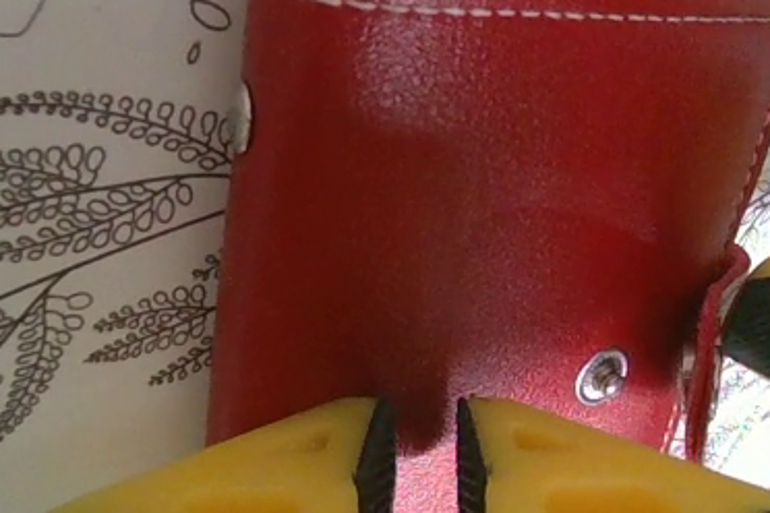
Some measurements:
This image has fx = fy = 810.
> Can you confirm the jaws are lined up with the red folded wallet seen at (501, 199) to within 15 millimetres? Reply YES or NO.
NO
